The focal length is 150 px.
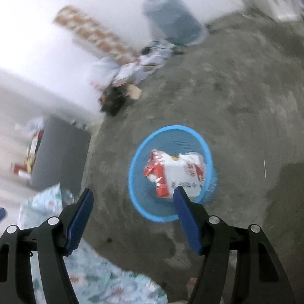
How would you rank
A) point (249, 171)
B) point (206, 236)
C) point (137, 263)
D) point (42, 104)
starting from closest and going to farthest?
point (206, 236)
point (249, 171)
point (137, 263)
point (42, 104)

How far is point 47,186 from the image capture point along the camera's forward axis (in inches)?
34.55

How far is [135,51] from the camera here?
3.451 ft

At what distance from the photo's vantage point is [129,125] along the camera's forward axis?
3.046 ft

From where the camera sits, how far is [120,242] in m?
0.657

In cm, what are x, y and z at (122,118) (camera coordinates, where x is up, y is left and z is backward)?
(22.6, 19.3, -100.1)

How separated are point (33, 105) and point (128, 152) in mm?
1084

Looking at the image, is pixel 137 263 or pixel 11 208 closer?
pixel 137 263

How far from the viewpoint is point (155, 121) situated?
30.92 inches

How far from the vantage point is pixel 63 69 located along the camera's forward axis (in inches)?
37.44

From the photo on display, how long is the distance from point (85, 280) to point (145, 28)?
1.383 meters

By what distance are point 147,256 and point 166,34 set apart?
49.76 inches

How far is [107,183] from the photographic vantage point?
0.874m

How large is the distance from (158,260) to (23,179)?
119.6 centimetres

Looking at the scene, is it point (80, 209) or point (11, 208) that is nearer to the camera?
point (80, 209)

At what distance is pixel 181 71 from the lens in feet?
2.560

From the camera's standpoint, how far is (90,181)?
3.327ft

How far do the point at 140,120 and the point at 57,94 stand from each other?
66.3 cm

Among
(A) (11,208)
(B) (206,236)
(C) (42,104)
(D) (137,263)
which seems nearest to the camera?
(B) (206,236)

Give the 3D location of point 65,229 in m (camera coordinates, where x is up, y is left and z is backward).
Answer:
(-0.043, 0.046, -0.067)

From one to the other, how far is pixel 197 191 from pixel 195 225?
331 mm

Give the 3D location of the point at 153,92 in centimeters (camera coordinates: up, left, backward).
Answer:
(35.8, -1.8, -87.6)

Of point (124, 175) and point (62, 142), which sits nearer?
point (124, 175)
